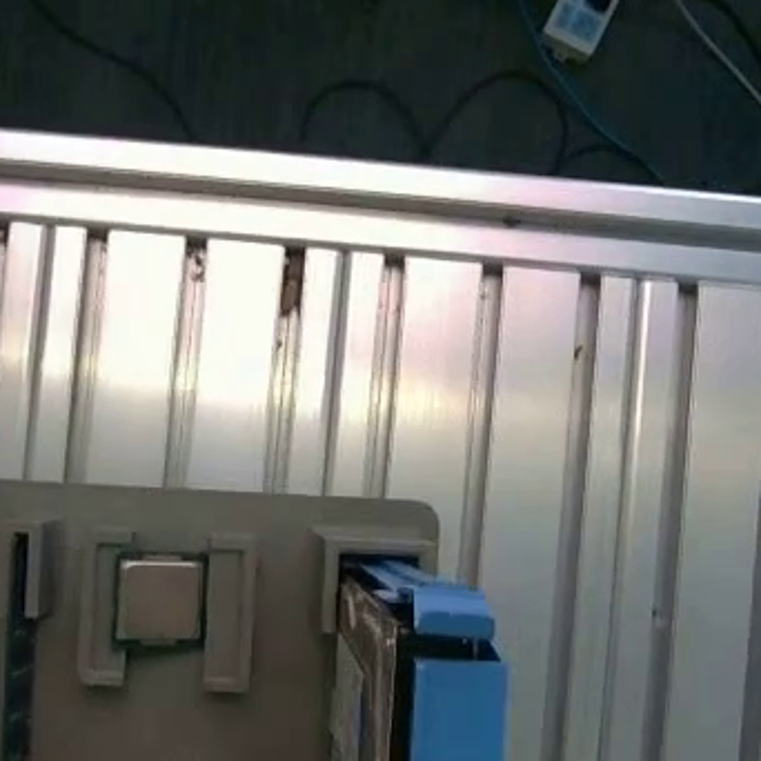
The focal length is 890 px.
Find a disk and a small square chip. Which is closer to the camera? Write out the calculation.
Disk: pixel (370, 682), depth: about 22.4 cm
Small square chip: pixel (159, 595), depth: about 33.3 cm
Compare the depths: 22.4 < 33.3
Answer: disk
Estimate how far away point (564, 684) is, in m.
0.353
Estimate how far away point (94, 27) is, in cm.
120.2
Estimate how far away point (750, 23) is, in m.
1.212
